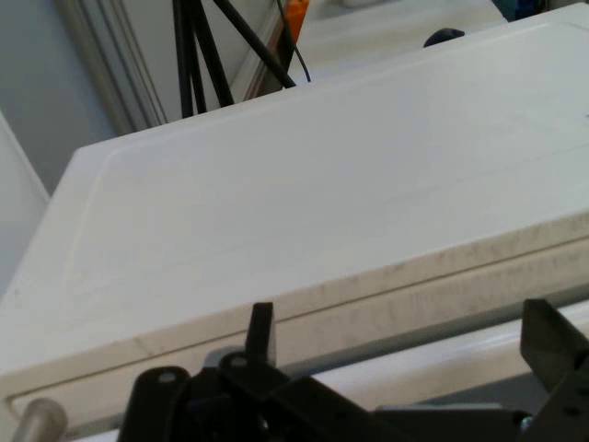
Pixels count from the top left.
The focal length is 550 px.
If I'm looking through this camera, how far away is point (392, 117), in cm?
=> 44 centimeters
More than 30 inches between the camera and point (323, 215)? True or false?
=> false
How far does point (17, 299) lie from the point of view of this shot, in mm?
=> 351 millimeters
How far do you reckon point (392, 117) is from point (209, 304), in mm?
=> 224 millimeters
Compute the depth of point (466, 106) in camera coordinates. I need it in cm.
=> 42 centimeters
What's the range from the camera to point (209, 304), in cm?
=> 30 centimeters
